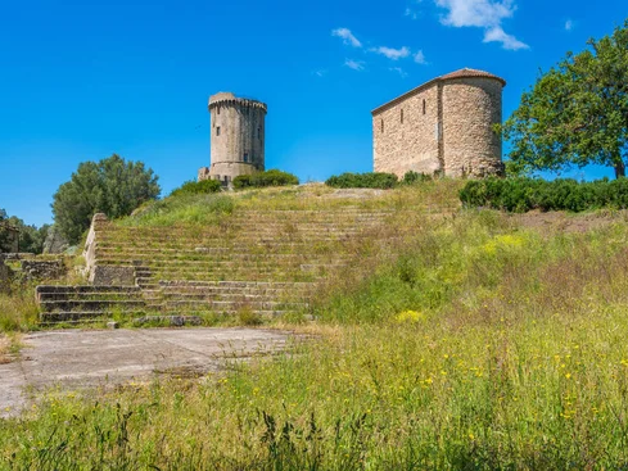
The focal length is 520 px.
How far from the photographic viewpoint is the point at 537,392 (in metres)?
3.14

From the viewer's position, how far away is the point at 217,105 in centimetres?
6158

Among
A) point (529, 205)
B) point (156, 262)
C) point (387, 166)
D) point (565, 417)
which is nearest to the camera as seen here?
point (565, 417)

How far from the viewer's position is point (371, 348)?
486 cm

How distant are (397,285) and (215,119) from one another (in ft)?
182

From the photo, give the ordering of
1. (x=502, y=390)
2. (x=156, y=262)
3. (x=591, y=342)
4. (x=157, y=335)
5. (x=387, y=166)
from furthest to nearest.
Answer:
(x=387, y=166) > (x=156, y=262) > (x=157, y=335) > (x=591, y=342) > (x=502, y=390)

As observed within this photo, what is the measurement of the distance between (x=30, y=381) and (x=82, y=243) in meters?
17.9

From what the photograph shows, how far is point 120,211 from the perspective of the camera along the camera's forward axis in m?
41.2

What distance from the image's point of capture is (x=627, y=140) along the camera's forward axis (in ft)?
81.8

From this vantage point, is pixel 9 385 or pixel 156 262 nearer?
pixel 9 385

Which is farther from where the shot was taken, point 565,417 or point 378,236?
point 378,236

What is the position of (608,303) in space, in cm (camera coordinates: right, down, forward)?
(334, 77, 594)

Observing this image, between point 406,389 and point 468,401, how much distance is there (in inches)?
19.6

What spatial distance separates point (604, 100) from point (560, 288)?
21359 mm

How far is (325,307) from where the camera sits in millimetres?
10500

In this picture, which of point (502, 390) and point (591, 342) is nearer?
point (502, 390)

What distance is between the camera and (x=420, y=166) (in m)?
36.8

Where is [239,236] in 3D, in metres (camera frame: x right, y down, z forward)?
(-2.43, 0.04, 16.75)

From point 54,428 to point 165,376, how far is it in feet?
5.95

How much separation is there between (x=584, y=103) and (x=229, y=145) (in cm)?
4257

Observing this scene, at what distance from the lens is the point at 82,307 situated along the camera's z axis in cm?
1072

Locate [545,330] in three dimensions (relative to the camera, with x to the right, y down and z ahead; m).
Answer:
(2.13, 0.87, 4.80)

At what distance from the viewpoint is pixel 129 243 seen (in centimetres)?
1529
